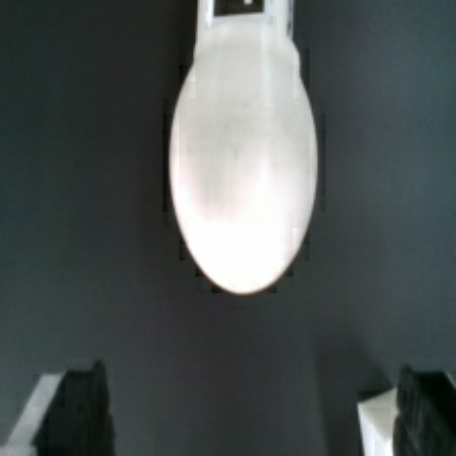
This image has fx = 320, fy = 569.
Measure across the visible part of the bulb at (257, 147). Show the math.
Actual size ≈ 5.7 cm
Edge pixels: (169, 147), (316, 147)
Size in pixels = 316 − 169 = 147 px
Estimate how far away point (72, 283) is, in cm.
16.5
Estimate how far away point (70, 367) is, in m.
0.164
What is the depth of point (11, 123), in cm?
16.5
